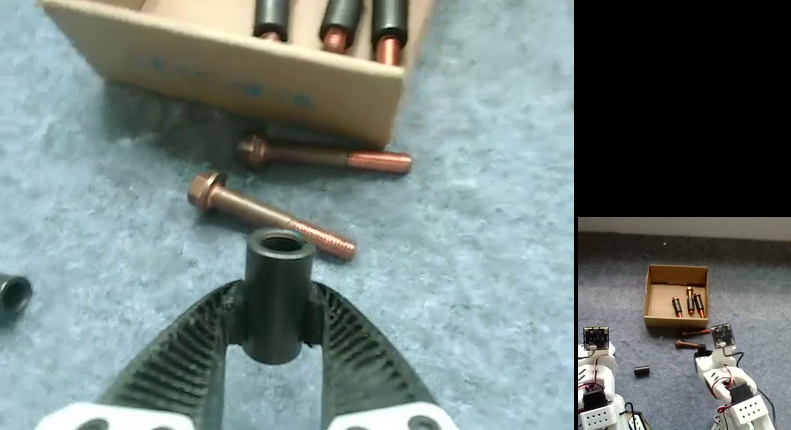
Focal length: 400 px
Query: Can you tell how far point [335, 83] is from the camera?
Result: about 0.147m
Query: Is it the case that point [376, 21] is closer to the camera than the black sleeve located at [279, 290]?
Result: no
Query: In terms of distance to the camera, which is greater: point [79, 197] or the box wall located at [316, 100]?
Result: point [79, 197]
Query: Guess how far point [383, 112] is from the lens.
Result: about 0.154m
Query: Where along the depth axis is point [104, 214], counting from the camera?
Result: about 0.189m
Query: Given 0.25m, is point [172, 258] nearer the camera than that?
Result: yes
